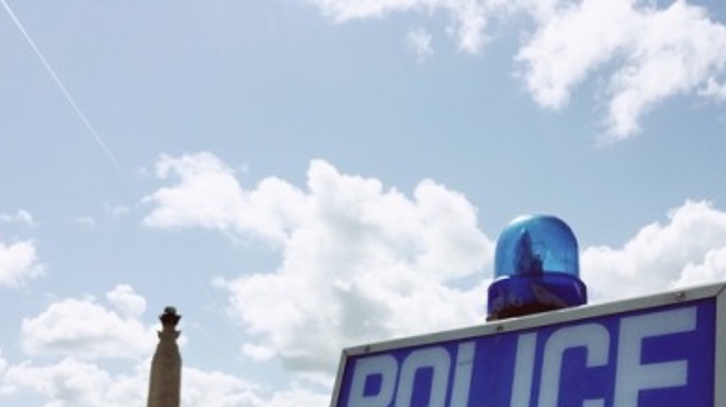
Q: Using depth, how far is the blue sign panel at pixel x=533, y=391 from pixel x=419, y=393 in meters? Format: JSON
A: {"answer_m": 0.20}
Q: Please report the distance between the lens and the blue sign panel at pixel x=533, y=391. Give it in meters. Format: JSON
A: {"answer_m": 1.62}
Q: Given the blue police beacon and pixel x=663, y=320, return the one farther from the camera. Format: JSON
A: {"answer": "blue police beacon"}
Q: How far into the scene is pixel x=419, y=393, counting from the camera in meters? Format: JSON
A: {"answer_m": 1.75}
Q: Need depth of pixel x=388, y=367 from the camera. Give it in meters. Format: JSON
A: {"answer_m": 1.80}
